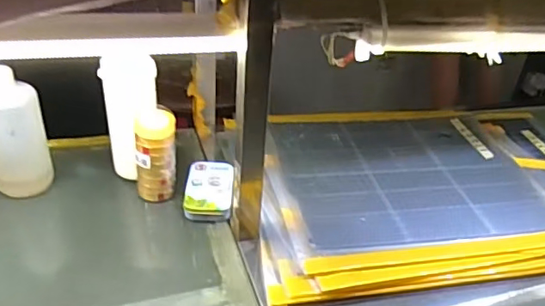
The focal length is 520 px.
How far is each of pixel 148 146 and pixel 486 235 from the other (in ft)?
1.548

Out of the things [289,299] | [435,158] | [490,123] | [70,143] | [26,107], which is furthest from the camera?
[490,123]

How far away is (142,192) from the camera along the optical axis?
72.0cm

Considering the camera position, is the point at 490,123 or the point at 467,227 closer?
the point at 467,227

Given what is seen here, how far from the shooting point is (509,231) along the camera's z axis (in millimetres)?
706

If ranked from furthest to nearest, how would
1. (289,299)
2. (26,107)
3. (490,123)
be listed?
1. (490,123)
2. (26,107)
3. (289,299)

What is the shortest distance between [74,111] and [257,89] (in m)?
0.320

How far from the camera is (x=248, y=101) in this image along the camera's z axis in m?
0.563

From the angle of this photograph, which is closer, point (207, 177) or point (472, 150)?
point (207, 177)

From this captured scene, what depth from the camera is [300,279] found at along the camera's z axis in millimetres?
609

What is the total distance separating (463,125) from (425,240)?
0.353 meters

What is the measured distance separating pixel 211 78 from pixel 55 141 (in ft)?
0.804

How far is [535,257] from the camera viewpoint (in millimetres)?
664

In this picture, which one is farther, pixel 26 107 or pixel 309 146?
pixel 309 146

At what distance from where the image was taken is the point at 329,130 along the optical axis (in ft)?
3.005

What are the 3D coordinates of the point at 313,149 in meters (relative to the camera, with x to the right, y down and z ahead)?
(0.068, -0.005, 0.858)

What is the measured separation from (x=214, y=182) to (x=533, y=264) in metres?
0.438

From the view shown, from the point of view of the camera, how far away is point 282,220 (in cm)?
69.7

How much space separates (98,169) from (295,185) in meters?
0.285

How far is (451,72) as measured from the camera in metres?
1.881

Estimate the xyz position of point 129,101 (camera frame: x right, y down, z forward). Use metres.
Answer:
(-0.190, -0.068, 0.717)

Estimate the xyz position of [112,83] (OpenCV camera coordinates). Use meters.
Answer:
(-0.207, -0.089, 0.699)

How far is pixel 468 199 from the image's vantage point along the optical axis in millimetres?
774
